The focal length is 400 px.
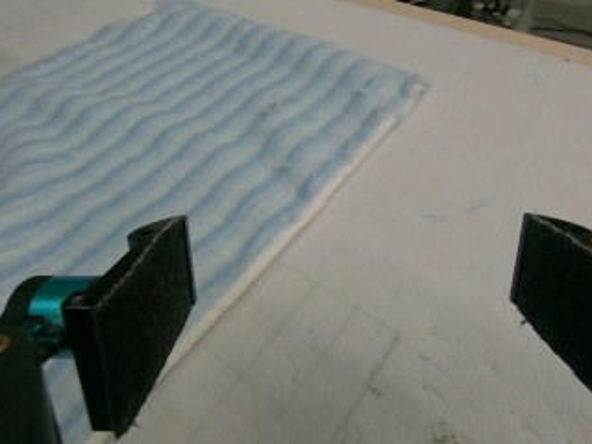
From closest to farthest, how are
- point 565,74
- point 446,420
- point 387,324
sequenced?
point 446,420 < point 387,324 < point 565,74

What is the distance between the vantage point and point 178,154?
231mm

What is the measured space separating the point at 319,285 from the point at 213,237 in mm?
55

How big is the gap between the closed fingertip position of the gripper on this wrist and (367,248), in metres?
0.073

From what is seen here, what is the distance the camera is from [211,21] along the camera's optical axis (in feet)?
1.145

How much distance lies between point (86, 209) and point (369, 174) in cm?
14.6

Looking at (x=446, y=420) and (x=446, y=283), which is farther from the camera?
(x=446, y=283)

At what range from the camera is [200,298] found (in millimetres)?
169

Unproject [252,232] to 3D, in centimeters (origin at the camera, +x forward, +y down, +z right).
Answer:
(19.1, 0.5, -2.0)

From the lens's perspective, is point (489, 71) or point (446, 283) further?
point (489, 71)

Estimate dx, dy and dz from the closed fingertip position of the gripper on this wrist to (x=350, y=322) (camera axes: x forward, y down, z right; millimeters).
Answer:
(47, 34, 9)

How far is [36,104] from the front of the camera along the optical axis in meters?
0.272

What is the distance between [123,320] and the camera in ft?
0.234

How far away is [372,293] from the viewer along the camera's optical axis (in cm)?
16.8

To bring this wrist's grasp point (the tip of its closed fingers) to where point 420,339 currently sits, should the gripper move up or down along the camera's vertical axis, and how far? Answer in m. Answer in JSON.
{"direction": "down", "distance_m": 0.039}

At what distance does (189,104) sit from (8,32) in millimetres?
213

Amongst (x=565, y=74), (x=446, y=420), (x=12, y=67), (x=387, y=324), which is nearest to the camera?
(x=446, y=420)

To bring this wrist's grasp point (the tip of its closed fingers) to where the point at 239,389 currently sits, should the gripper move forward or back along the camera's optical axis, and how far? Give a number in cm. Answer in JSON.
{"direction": "forward", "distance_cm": 3.3}

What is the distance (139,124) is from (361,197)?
5.76 inches

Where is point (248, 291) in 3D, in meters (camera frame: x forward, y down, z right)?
(0.171, 0.029, -0.020)

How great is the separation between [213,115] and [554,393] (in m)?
0.225

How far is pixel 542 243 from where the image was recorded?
0.086m

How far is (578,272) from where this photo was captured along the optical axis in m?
0.076

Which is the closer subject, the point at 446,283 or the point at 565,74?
the point at 446,283

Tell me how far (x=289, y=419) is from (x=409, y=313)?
0.061 meters

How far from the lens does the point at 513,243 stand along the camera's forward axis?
0.180m

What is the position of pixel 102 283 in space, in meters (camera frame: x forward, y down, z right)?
(0.072, 0.011, -0.034)
